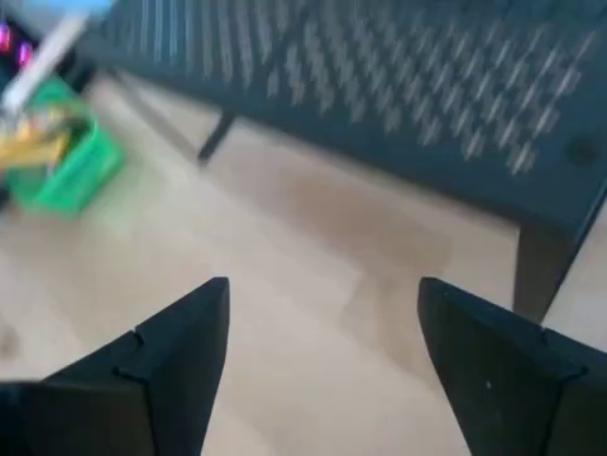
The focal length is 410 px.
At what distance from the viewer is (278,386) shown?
290mm

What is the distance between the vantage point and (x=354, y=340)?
28.4 centimetres

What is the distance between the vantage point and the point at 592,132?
0.13 m

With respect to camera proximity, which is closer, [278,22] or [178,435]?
[178,435]

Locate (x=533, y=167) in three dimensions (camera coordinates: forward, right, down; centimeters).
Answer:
(13.0, 7.1, -1.9)

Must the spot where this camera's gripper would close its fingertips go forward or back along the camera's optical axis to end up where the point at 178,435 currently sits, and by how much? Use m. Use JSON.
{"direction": "back", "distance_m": 0.039}

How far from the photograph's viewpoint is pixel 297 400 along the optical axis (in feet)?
0.92

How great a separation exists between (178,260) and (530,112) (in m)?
0.31

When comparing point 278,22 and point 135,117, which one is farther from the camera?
point 135,117

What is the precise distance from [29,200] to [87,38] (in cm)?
21.1

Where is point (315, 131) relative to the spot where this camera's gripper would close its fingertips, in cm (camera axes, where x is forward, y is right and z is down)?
(6.1, -0.2, -5.8)

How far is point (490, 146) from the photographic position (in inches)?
5.39

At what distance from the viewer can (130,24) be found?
0.874 ft

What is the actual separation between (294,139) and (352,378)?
6.77 inches

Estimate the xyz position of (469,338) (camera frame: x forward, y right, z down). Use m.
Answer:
(0.083, 0.033, 0.022)

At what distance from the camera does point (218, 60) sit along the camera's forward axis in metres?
0.21

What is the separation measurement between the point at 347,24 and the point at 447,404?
0.22 metres

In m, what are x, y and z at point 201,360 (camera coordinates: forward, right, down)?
(0.080, -0.020, 0.026)

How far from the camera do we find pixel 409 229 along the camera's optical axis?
30.2cm

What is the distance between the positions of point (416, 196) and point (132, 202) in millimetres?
291

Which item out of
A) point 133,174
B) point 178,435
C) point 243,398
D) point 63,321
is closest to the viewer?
point 178,435

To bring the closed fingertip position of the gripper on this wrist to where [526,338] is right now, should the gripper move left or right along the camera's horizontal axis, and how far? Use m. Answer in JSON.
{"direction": "right", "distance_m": 0.033}

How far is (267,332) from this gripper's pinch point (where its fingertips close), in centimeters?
21.3

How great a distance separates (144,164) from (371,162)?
356 mm

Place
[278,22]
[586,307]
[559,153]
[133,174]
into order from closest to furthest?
[559,153], [278,22], [586,307], [133,174]

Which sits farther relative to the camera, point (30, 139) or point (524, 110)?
point (30, 139)

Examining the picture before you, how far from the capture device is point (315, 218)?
1.104 ft
